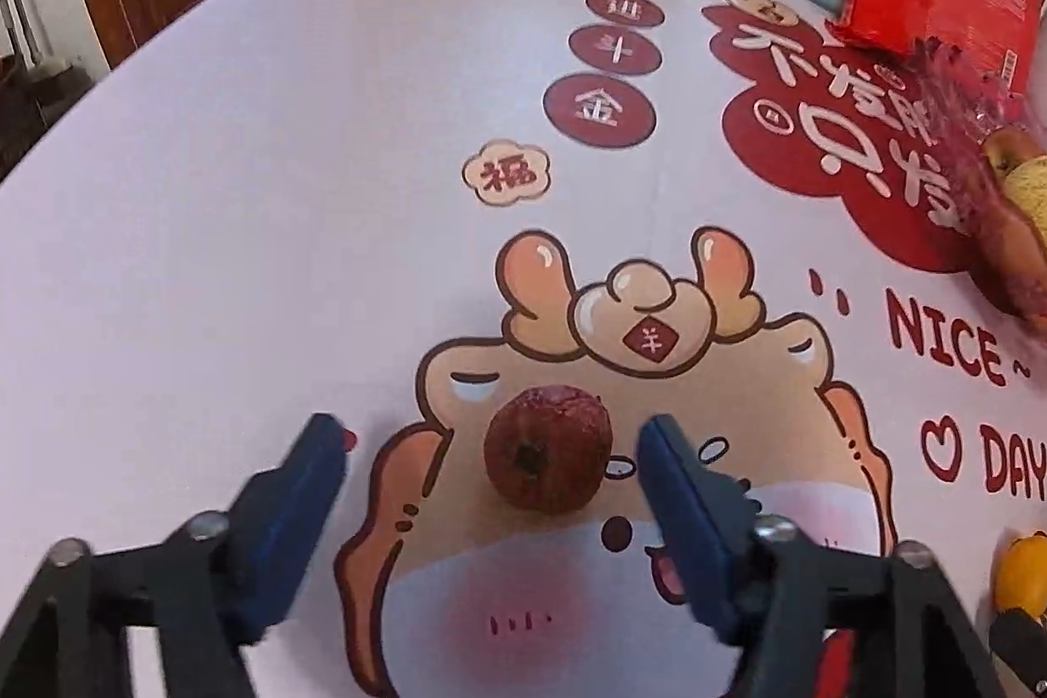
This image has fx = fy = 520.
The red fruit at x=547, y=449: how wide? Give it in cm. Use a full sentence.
Side to side, the width of the red fruit at x=547, y=449 is about 3.0 cm.

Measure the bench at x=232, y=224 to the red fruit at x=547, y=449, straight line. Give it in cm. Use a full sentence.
The real-world distance between the bench at x=232, y=224 and the red fruit at x=547, y=449 is approximately 14.7 cm.

